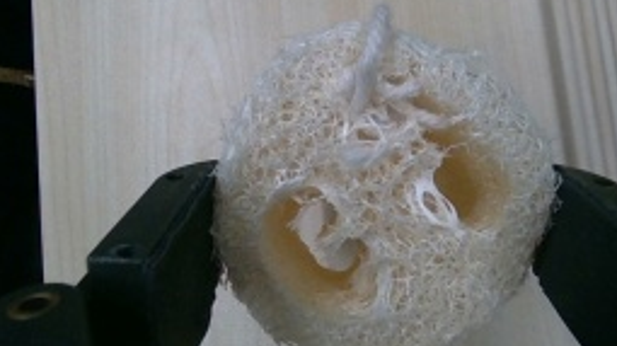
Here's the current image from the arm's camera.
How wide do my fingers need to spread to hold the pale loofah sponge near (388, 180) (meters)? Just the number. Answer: 0.048
